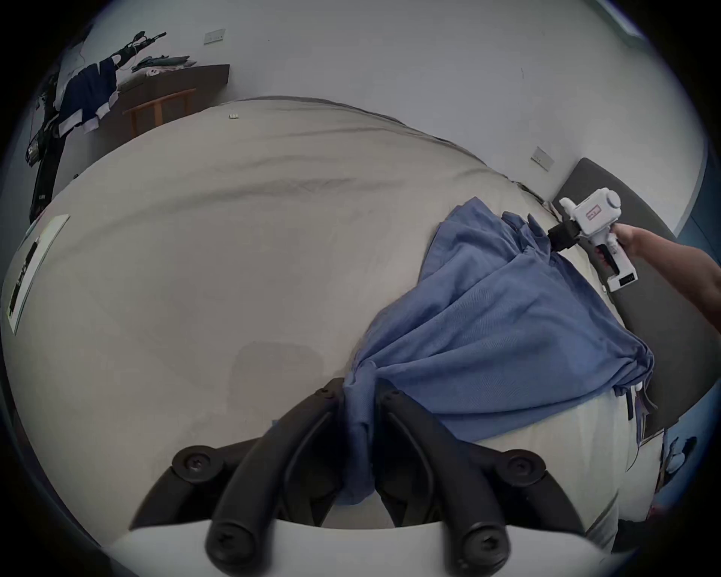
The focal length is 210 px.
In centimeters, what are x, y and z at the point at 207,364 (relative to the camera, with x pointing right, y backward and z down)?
(-8.5, -9.4, 4.2)

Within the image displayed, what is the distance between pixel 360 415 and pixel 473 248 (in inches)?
8.64

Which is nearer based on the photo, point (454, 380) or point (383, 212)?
point (454, 380)

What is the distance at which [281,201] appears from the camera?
0.631 feet

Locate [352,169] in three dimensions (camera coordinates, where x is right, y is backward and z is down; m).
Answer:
(-0.012, -0.283, -0.176)

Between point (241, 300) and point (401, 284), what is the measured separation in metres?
0.118

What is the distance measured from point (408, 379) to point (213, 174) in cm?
30.0

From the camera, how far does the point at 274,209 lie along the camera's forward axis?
182 mm

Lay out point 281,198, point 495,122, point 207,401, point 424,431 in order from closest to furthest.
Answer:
1. point 424,431
2. point 207,401
3. point 281,198
4. point 495,122

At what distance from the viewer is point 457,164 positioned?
56.6 centimetres

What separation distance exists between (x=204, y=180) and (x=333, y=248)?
0.192m

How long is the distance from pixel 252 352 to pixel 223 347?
0.018m

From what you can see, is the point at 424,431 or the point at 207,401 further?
the point at 207,401

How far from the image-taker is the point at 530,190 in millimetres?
1007

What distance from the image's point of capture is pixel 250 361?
0.104 meters

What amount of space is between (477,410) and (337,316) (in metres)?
0.119

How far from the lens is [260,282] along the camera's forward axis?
0.134 m

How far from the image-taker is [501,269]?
212mm

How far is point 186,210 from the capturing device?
153 millimetres

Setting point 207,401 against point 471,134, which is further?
point 471,134

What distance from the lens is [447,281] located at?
0.171 m

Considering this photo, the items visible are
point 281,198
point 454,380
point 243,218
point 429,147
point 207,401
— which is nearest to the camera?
point 207,401

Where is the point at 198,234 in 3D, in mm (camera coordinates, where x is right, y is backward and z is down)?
(-136, -141, -45)
